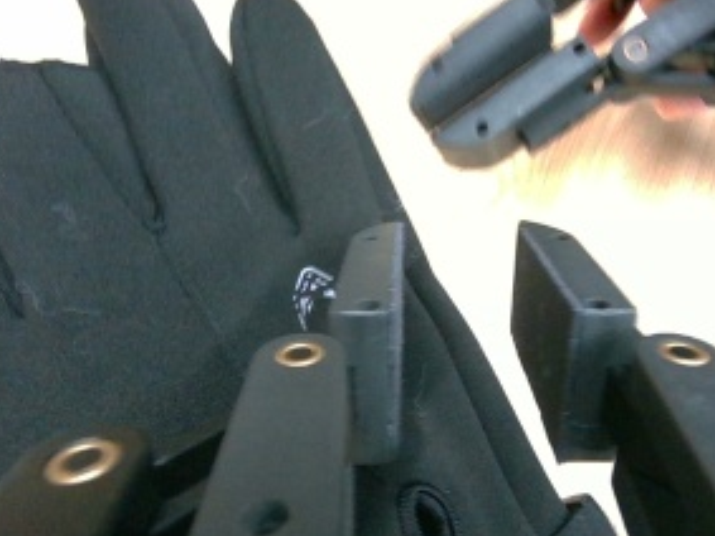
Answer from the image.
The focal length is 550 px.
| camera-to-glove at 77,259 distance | 5 inches |
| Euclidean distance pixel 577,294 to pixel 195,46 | 5 inches |
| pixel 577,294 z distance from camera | 3 inches |
